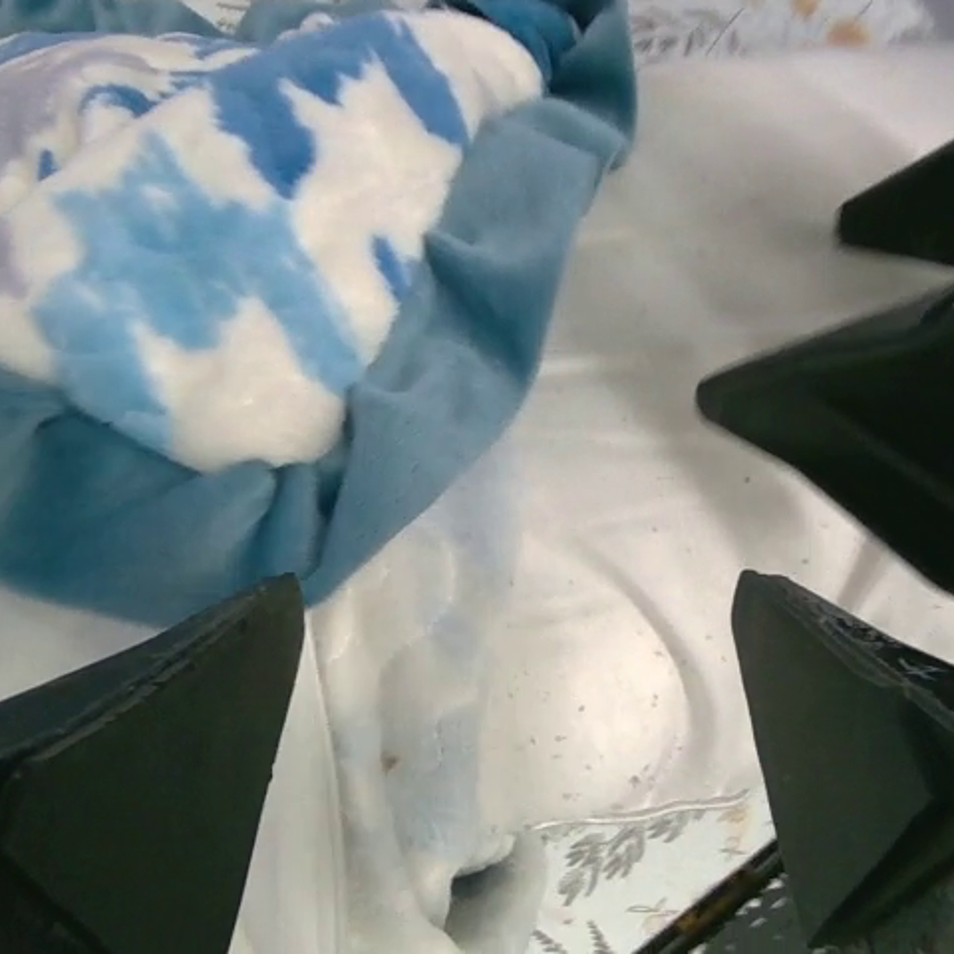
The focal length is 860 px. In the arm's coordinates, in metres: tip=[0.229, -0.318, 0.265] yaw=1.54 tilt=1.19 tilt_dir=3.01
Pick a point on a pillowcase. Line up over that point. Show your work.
Pillowcase: pixel (179, 259)
Going straight down, the gripper lands at: (456, 637)
Error right in the picture ~ -0.066 m
Error up in the picture ~ 0.072 m
Picture right, in the arm's axes = (cos(yaw), sin(yaw)) = (cos(1.54), sin(1.54)) = (0.031, 1.000)
Picture up, in the arm's axes = (-sin(yaw), cos(yaw)) = (-1.000, 0.031)
Move = error right * picture right + error up * picture up = -0.066 * (0.031, 1.000) + 0.072 * (-1.000, 0.031) = (-0.074, -0.064) m
New position = tip + move = (0.229, -0.318) + (-0.074, -0.064) = (0.155, -0.382) m
Distance to move = sqrt((-0.074)**2 + (-0.064)**2) = 0.098 m
Lined up before moving (within 0.02 m)? 0.098 >= 0.02, so no
